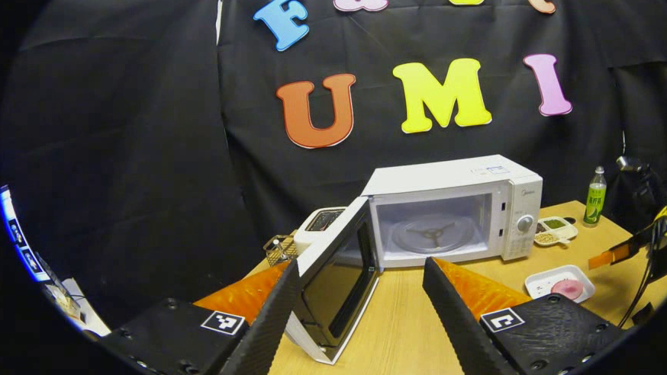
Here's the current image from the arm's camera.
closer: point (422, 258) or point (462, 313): Point (462, 313)
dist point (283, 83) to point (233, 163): 409 millimetres
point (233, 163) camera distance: 932 millimetres
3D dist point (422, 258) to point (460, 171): 252 millimetres
